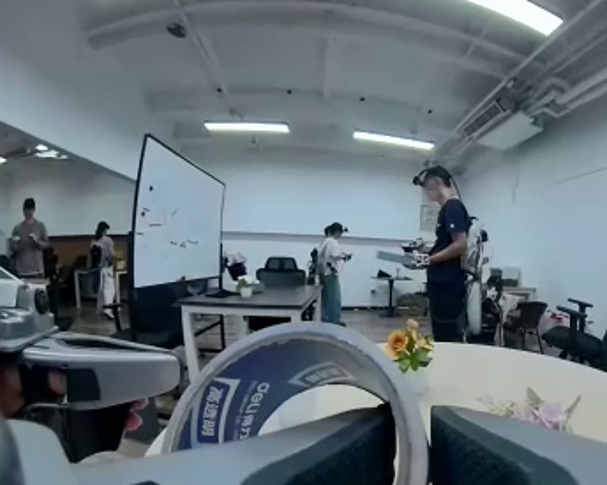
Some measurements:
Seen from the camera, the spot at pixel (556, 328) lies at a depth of 5.1 feet.
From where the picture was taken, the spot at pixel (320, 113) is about 15.0 feet away.
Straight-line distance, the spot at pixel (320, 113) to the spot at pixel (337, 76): 3.1 feet.
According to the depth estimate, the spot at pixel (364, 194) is 17.5 feet from the camera.
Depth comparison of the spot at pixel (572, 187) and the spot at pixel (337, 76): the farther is the spot at pixel (337, 76).
